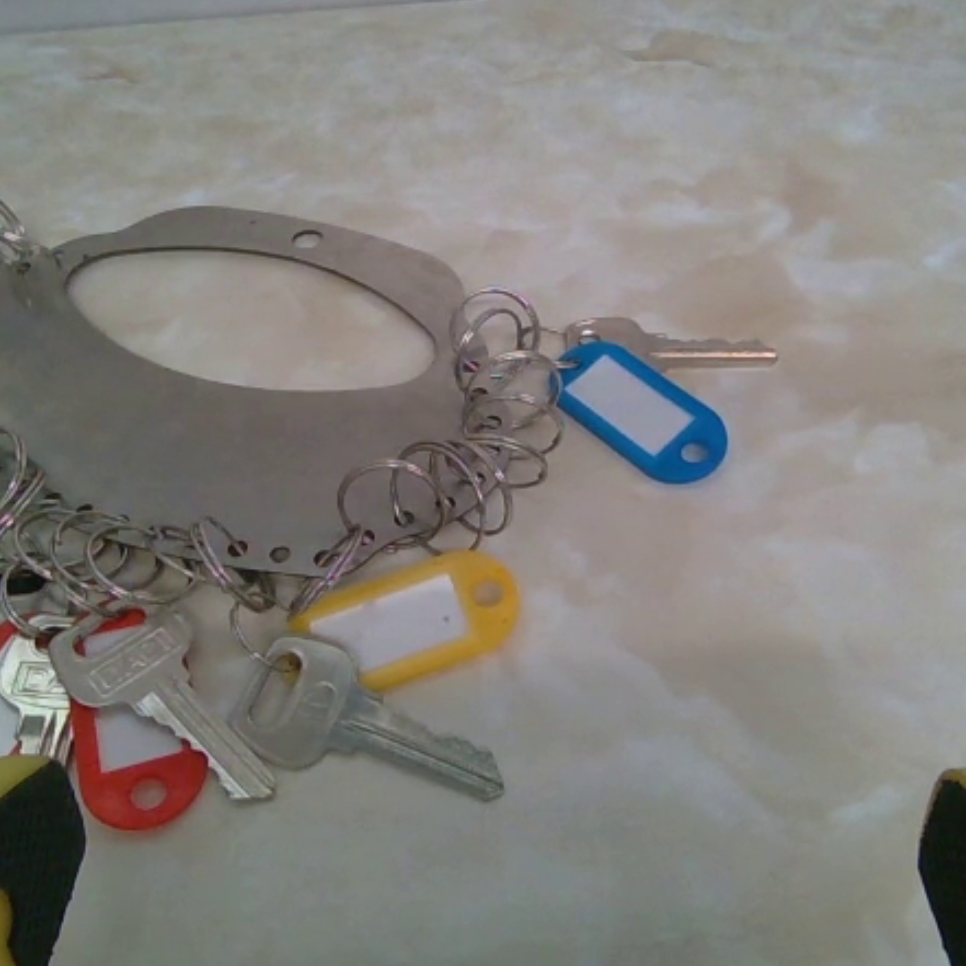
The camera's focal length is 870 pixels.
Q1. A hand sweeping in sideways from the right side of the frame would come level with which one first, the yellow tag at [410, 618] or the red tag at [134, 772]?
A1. The yellow tag

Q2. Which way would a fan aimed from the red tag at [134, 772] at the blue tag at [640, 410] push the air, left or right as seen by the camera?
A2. Right

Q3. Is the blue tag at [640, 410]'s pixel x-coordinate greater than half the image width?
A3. Yes

